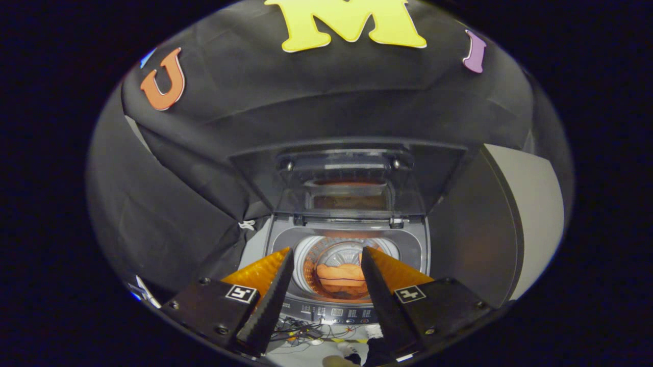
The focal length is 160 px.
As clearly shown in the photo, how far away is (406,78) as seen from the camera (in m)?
0.313

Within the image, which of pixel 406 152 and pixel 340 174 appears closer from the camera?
pixel 406 152

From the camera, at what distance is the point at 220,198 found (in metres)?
0.808

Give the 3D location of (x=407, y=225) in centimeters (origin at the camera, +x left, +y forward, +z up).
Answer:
(-15.7, 30.5, -9.4)

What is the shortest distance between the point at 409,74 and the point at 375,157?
0.360 meters

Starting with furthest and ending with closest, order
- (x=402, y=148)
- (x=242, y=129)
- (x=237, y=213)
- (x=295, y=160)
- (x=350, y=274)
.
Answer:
(x=237, y=213) → (x=350, y=274) → (x=242, y=129) → (x=295, y=160) → (x=402, y=148)

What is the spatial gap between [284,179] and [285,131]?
13.37 inches

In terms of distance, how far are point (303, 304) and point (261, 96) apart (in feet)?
2.103

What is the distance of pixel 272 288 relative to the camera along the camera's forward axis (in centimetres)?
7.9

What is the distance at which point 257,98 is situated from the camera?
1.213ft

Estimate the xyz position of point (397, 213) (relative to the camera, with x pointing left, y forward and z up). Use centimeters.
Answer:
(-13.1, 30.3, -6.4)

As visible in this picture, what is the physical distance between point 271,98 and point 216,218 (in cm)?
86.9

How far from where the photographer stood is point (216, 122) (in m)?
0.422

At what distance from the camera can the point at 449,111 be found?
0.393 m

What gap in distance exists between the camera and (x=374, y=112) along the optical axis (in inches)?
17.16

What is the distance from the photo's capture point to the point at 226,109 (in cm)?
38.6

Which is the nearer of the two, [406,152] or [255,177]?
[406,152]

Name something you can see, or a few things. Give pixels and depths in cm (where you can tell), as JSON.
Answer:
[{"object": "drum", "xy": [311, 255]}, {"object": "shoe", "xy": [349, 351]}, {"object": "grey curved panel", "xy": [525, 213]}, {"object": "control panel", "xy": [334, 312]}, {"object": "top-loading washing machine", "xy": [416, 245], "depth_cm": 28.3}]
